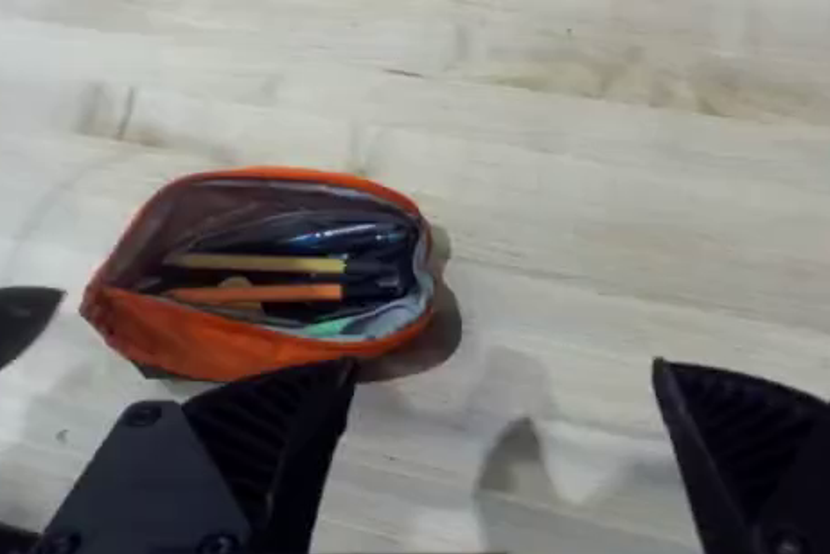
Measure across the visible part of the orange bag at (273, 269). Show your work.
True span ≈ 20.2 cm
Opposite edges: (84, 292), (430, 251)
Apparent span = √((430 - 84)² + (292 - 251)²) = 348 px
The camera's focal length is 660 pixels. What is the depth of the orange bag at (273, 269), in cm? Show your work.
Depth = focal length × true span / apparent span = 660 × 20.2 / 348 = 38.3 cm
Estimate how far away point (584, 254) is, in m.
0.445
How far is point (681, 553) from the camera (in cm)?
39.9
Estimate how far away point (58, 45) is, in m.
0.537
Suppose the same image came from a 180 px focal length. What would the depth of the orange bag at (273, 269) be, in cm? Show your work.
Depth = focal length × true span / apparent span = 180 × 20.2 / 348 = 10.4 cm
